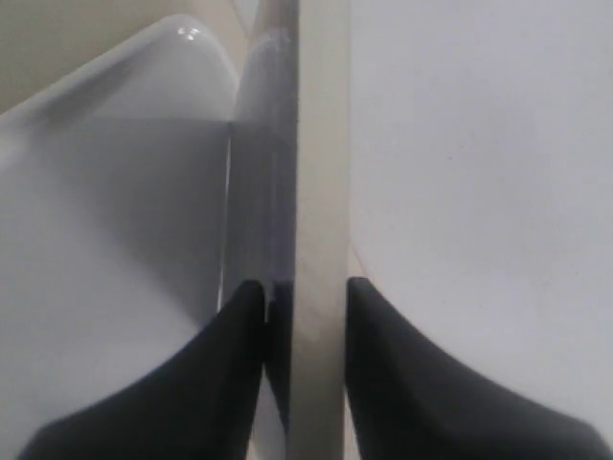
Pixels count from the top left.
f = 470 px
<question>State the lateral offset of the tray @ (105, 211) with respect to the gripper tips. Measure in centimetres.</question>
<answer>About 10.4 centimetres to the left.</answer>
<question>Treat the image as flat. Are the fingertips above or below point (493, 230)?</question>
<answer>The fingertips appear below point (493, 230) in the image.</answer>
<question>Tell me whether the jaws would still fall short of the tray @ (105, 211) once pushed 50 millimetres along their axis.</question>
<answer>yep</answer>
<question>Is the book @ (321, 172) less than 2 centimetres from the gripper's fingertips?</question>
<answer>nope</answer>
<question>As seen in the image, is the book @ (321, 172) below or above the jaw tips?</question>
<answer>In the image, the book @ (321, 172) is above the jaw tips.</answer>
